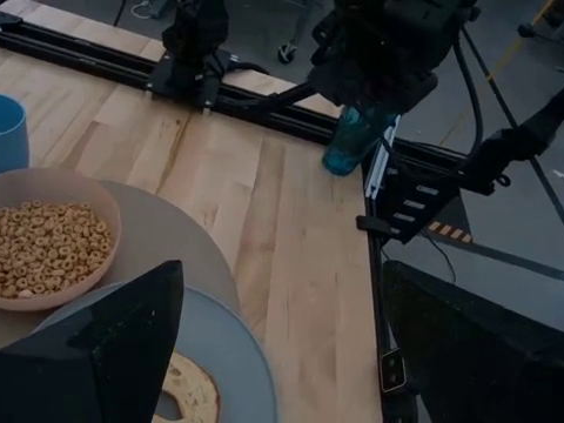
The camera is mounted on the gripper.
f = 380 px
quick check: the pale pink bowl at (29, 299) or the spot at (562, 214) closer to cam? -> the pale pink bowl at (29, 299)
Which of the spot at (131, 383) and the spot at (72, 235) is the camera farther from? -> the spot at (72, 235)
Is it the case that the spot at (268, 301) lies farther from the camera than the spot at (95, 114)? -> no
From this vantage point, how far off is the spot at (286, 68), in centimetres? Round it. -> approx. 267 centimetres
